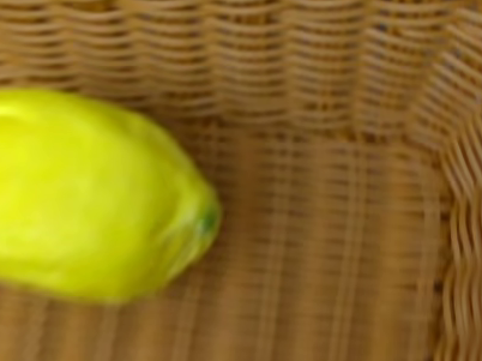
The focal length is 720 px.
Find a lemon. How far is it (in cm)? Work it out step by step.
Location: (65, 194)
Endpoints: (42, 291), (94, 100)
Size in the image = √((94 − 42)² + (291 − 100)²) = 198 px
True size ≈ 5.5 cm
Depth = focal length × true size ÷ size in the image = 720 × 5.5 ÷ 198 = 20.0 cm
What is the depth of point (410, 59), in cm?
21.3
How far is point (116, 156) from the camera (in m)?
0.19
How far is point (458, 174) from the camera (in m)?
0.23
